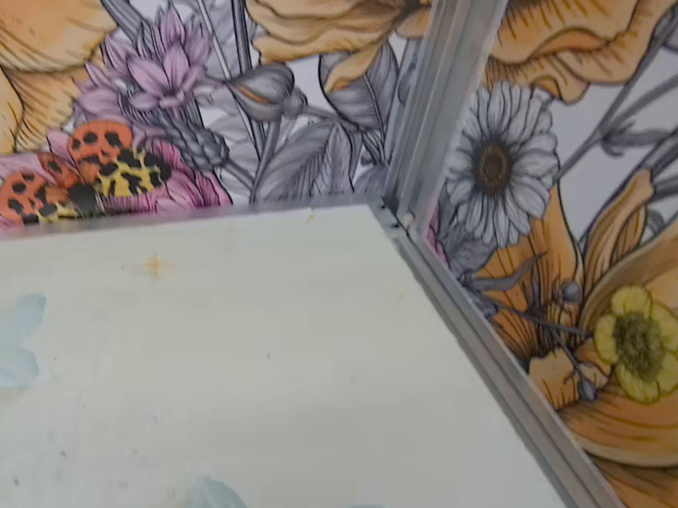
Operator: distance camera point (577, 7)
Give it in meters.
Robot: 0.377
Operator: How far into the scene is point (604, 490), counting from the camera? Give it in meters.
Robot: 0.326
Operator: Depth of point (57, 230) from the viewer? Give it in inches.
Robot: 15.4
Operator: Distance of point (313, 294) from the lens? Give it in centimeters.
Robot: 39.0
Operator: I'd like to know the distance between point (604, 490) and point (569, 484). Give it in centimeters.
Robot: 1.9
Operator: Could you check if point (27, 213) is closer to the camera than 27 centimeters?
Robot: no
